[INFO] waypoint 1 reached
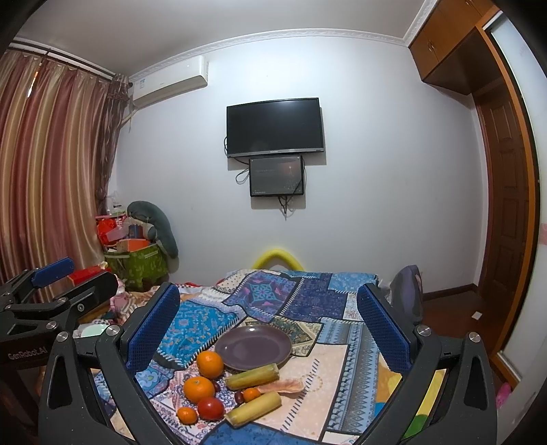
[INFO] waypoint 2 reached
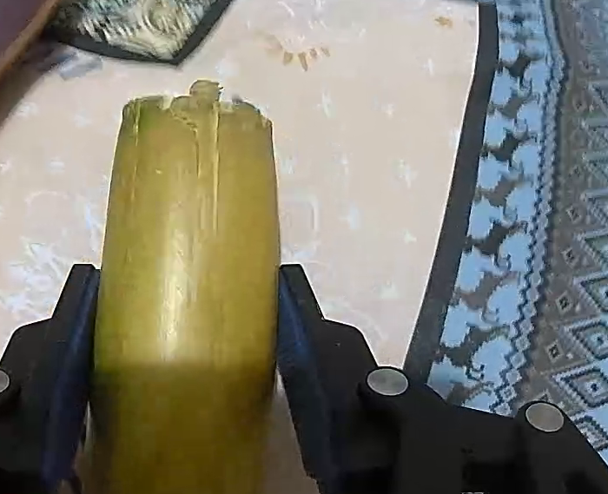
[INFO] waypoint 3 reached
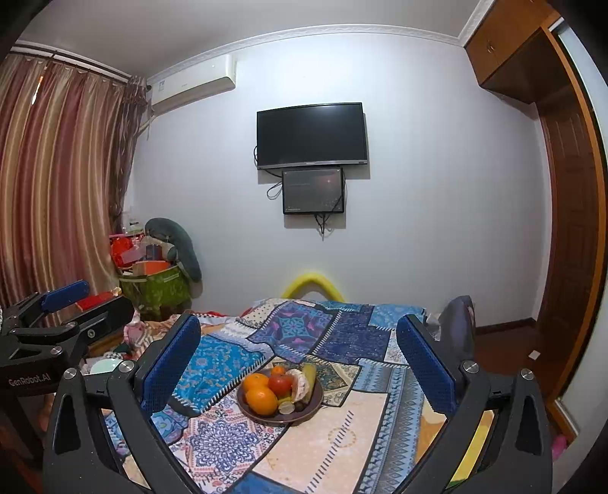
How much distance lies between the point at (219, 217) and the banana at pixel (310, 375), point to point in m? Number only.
1.44

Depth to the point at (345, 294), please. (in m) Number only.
1.58

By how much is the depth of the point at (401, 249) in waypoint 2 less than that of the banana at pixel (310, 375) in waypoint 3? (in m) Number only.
0.33

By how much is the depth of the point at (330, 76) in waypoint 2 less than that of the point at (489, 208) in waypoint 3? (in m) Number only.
1.10

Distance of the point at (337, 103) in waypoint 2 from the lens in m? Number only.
0.16

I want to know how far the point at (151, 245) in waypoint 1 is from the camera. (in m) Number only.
1.58

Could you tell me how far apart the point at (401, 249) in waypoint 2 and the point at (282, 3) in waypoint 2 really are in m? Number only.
0.10

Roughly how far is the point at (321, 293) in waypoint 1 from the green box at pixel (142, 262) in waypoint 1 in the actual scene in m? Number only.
1.36

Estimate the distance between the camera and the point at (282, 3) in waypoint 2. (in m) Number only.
0.18

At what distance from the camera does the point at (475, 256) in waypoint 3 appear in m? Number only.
1.34

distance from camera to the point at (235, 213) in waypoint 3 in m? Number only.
1.64

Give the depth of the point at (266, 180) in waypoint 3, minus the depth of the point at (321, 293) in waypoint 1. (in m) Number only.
0.81

